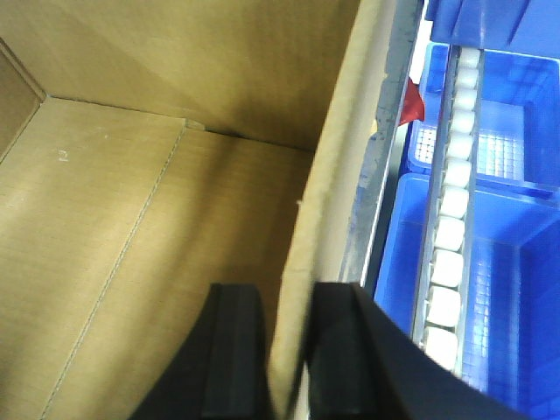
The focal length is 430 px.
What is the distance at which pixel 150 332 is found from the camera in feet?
0.92

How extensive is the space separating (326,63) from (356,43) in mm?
131

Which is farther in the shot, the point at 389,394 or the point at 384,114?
the point at 384,114

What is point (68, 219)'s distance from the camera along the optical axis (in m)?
0.33

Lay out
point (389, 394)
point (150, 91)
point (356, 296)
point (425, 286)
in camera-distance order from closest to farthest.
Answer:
point (389, 394) → point (356, 296) → point (150, 91) → point (425, 286)

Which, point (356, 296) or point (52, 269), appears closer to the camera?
point (356, 296)

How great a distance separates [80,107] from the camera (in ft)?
1.23

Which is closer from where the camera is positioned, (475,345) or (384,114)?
(384,114)

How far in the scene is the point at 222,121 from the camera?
335mm

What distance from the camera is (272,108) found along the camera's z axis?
0.30 metres

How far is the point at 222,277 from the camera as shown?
29.4 centimetres

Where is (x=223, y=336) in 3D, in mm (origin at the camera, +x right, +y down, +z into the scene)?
(-11, 29, 88)

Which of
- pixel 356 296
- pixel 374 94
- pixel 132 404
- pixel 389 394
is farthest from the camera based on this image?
pixel 132 404

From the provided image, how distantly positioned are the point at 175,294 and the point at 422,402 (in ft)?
0.81

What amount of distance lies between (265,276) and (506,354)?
0.71 m

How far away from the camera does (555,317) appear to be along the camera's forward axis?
1.707 ft

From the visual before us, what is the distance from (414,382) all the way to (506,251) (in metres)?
0.92

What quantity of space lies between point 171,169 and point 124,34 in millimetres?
105

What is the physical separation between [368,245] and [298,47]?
0.611 feet

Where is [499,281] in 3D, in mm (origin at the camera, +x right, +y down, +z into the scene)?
(464, 182, 916)

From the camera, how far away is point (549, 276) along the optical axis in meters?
0.62

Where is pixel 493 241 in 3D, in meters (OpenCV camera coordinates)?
(0.434, 0.094, 0.881)

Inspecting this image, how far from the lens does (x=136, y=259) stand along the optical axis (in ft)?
1.00
